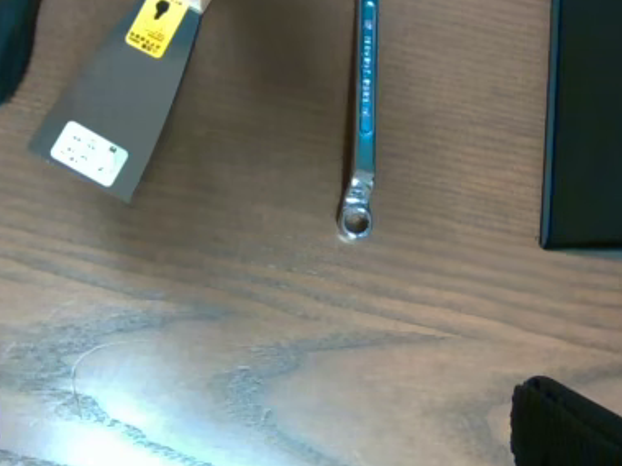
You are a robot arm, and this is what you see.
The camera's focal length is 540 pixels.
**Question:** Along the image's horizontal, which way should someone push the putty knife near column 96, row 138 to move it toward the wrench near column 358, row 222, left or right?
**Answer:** right

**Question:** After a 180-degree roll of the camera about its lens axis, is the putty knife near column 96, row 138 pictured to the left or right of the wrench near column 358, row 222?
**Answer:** right

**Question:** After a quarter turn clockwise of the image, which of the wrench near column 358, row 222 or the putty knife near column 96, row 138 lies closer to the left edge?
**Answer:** the wrench

